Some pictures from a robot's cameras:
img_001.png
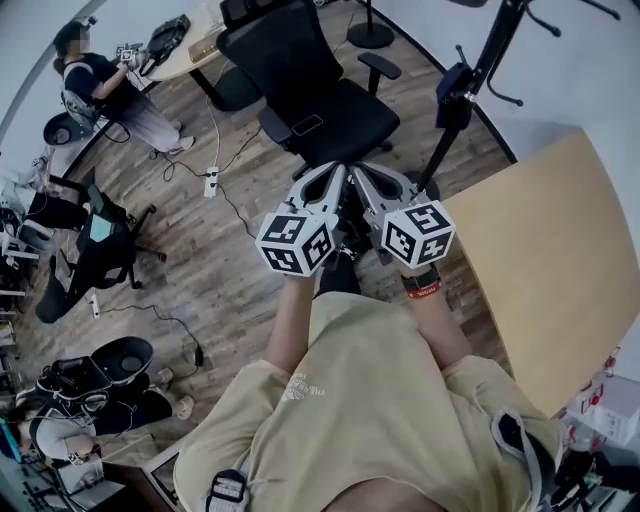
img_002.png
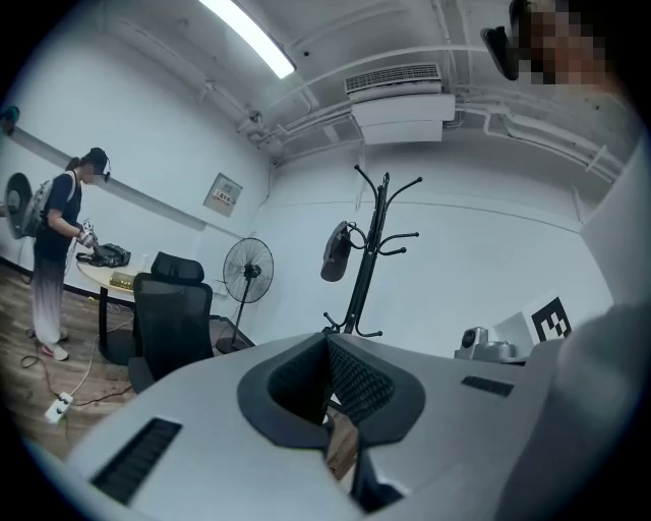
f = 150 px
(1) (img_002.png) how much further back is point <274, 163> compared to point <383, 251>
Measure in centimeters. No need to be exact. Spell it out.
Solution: One hundred twenty-five centimetres
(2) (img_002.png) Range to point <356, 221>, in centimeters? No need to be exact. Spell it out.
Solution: One hundred seventy-two centimetres
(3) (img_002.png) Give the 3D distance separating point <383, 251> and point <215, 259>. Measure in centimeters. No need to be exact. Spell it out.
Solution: Two hundred fifty-three centimetres
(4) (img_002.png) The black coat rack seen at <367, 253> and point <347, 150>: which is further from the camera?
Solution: Point <347, 150>
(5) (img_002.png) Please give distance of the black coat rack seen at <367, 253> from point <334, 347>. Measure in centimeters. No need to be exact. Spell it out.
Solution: Fifty-five centimetres
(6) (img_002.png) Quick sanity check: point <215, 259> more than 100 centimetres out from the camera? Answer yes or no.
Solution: Yes
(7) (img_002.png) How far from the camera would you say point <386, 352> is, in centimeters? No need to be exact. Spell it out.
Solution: Seven centimetres
